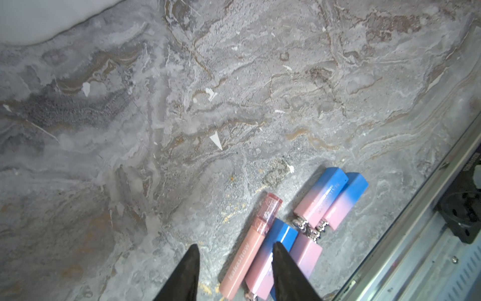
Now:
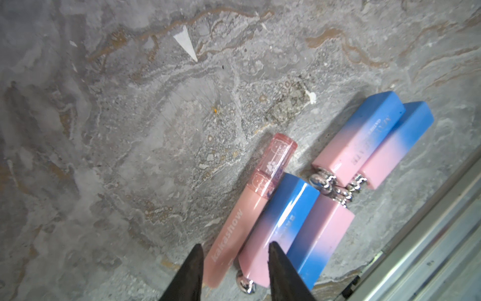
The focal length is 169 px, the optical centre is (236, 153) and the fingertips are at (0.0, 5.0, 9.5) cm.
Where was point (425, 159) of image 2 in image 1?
[373, 208]
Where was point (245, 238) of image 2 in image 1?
[250, 264]
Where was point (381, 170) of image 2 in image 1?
[337, 218]
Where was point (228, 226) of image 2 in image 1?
[239, 254]
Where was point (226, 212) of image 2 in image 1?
[237, 245]
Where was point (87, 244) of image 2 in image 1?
[147, 267]
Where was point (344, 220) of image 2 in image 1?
[315, 253]
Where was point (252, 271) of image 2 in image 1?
[256, 288]
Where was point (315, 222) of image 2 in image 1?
[296, 254]
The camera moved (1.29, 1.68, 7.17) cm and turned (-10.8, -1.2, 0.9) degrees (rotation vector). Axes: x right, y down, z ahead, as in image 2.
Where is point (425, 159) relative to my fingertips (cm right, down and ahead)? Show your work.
Same point in image 1: (373, 208)
Lens distortion: small
With the camera's turn undone = (373, 208) rotated by (10.8, 1.2, -0.9) degrees = (374, 173)
Disparity in x = 374 - 425 = -51 px
Pixels from centre = 374 - 236 = 138 px
Depth = (focal length × move right - pixels from centre × move ahead) / disparity = (169 × 1.29 - 138 × 7.17) / (-51) = (218.01 - 989.46) / (-51) = -771.45 / (-51) = 15.1 cm
Right of the camera ≈ 17.1 cm
Down from the camera ≈ 0.5 cm
From the fingertips = (right, down, depth) - fingertips = (17.1, 0.5, 15.1) - (0.0, 5.0, 9.5) = (17.1, -4.5, 5.6) cm
Is that point where the fingertips would close? no
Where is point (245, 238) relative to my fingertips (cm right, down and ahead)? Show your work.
Same point in image 1: (250, 264)
Lens distortion: small, but non-square pixels can throw off triangulation
Depth ≈ 10.9 cm
Right of the camera ≈ 0.6 cm
Down from the camera ≈ 5.1 cm
From the fingertips = (right, down, depth) - fingertips = (0.6, 5.1, 10.9) - (0.0, 5.0, 9.5) = (0.6, 0.1, 1.4) cm
Is that point where the fingertips would close? maybe
